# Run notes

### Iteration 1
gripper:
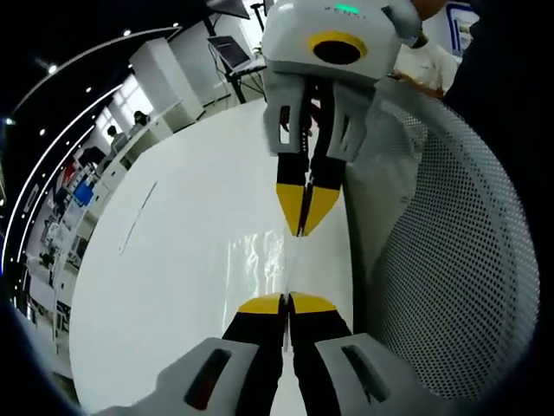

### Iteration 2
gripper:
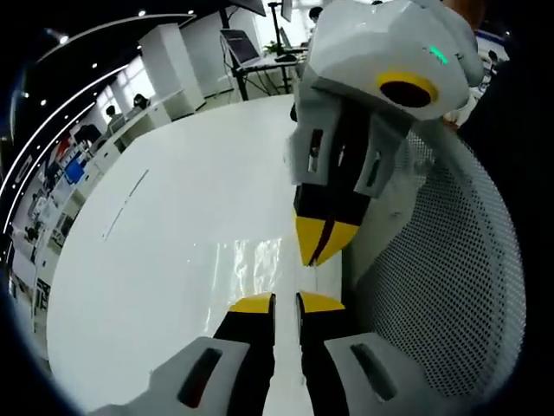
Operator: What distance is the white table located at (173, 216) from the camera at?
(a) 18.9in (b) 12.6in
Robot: (b) 12.6in
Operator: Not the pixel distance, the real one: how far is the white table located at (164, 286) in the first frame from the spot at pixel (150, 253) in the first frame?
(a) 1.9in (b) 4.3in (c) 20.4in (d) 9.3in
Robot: (b) 4.3in
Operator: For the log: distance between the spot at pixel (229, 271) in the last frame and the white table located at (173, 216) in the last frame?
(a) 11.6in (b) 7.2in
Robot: (b) 7.2in
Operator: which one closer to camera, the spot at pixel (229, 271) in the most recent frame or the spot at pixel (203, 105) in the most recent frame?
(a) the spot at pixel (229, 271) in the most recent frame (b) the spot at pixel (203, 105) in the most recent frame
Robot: (a) the spot at pixel (229, 271) in the most recent frame
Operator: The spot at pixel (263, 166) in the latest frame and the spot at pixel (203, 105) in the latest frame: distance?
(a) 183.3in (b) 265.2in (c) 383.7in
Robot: (a) 183.3in
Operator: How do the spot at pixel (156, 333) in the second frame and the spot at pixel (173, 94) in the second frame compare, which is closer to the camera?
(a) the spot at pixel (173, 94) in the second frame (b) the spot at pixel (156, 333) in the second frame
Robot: (b) the spot at pixel (156, 333) in the second frame
